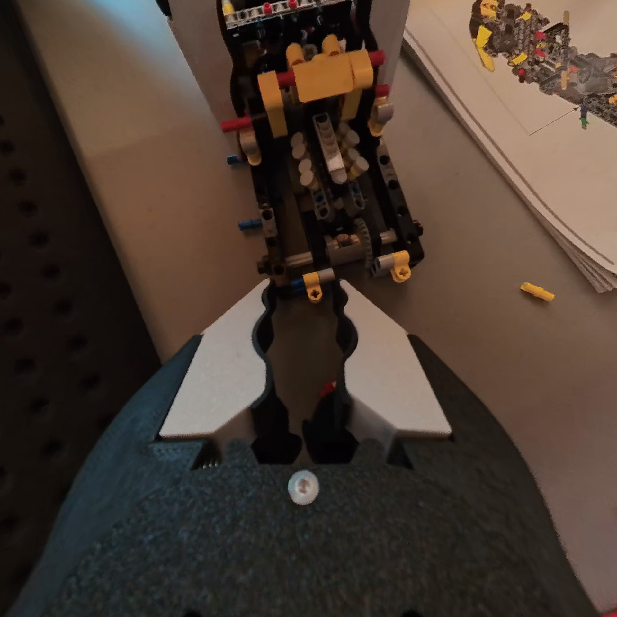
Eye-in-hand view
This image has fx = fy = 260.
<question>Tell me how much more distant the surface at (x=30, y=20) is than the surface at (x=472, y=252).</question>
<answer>3.3 cm</answer>
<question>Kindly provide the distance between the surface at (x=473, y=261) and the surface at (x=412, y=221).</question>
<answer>5.5 cm</answer>
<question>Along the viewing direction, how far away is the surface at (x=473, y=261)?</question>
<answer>16.2 cm</answer>
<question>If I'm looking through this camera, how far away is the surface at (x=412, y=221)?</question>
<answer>14.0 cm</answer>
